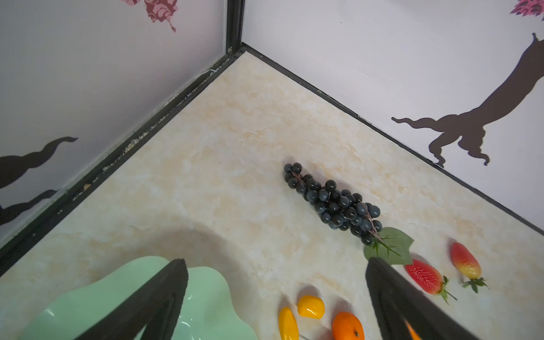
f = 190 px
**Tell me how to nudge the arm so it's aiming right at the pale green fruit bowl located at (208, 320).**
Left: 79 millimeters / down: 176 millimeters

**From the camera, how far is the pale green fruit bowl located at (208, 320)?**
Around 230 millimeters

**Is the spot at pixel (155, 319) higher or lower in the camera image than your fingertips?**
Lower

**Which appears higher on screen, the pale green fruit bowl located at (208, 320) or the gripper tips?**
The gripper tips

